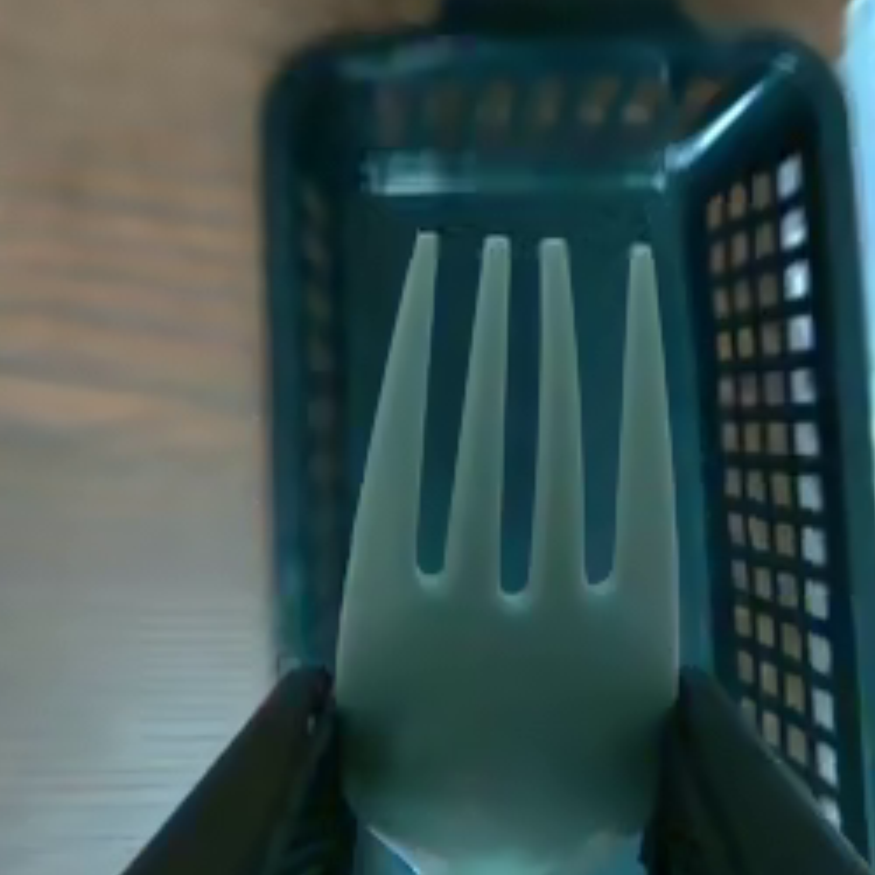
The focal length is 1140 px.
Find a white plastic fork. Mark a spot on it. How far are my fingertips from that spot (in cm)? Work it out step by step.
Where the fingertips would meet: pixel (473, 734), depth: about 9.5 cm
White plastic fork: pixel (502, 691), depth: about 8.7 cm
Forward = object depth - fingertip depth = 8.7 - 9.5 = -0.8 cm
Right of the fingertips: about 0.2 cm
Down from the fingertips: about -0.6 cm
Distance = sqrt(forward^2 + right^2 + down^2) = sqrt((-0.8)^2 + 0.2^2 + (-0.6)^2) = 1.0 cm
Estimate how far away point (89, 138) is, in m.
0.315
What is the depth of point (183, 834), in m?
0.065
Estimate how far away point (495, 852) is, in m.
0.086
